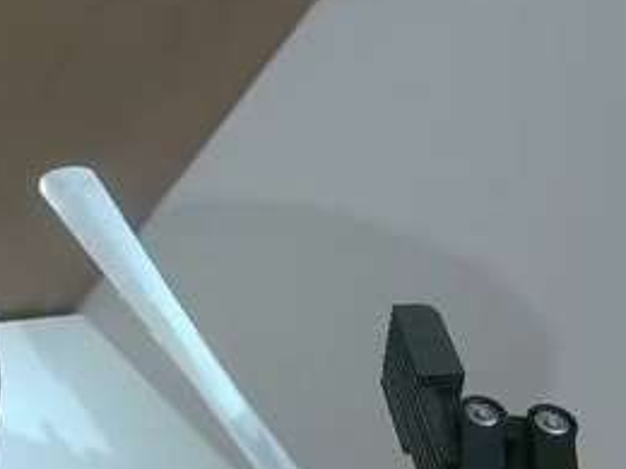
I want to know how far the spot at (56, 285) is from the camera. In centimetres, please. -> About 75.2 cm from the camera.
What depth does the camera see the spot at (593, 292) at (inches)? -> The depth is 27.9 in.
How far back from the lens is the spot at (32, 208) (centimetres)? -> About 62.0 cm from the camera.
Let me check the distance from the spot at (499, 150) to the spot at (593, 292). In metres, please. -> That's roughly 0.118 m.
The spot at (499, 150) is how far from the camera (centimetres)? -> About 72.3 cm.
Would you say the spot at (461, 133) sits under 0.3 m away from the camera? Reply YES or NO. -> NO
